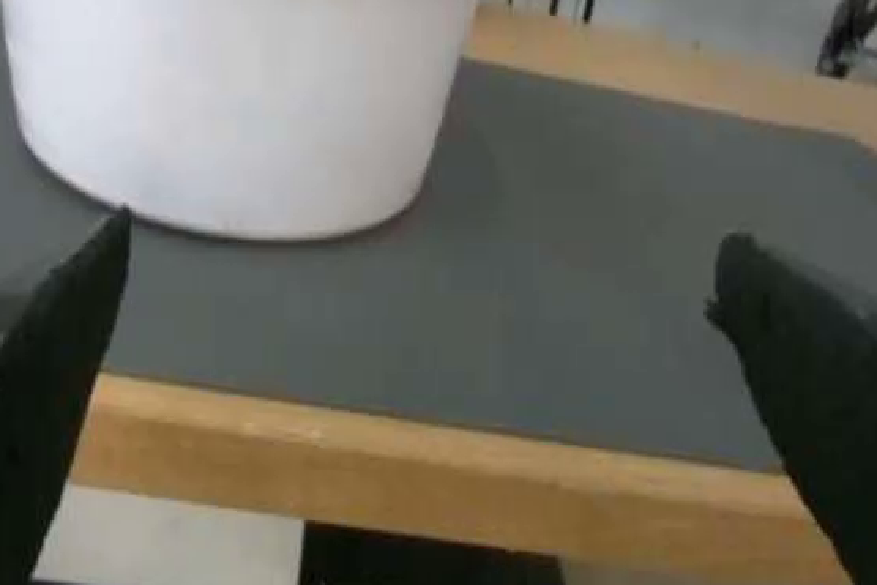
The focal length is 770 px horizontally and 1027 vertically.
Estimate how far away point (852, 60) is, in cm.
214.6
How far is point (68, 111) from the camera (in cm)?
29.3
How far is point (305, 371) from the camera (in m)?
0.27
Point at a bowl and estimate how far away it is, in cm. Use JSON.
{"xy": [229, 59], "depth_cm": 27.5}
